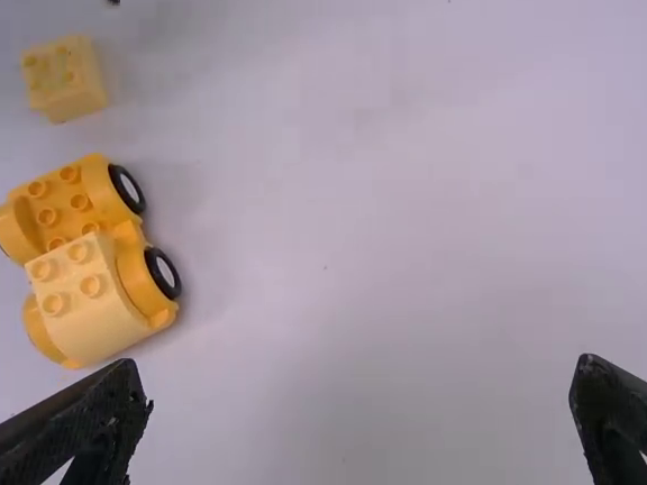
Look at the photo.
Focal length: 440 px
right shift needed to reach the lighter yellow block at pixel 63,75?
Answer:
no
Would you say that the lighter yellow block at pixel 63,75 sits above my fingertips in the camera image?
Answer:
Yes.
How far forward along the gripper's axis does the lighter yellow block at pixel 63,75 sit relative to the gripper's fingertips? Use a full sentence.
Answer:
Moving straight along its axis, the tool tip reaches the level of the lighter yellow block at pixel 63,75 after 0.170 m.
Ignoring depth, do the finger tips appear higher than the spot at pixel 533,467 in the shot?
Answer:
Yes.
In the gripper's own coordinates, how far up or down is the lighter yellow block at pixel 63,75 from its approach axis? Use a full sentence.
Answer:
The end-effector-frame vertical offset from the gripper line to the lighter yellow block at pixel 63,75 comes out to 0.041 m up.
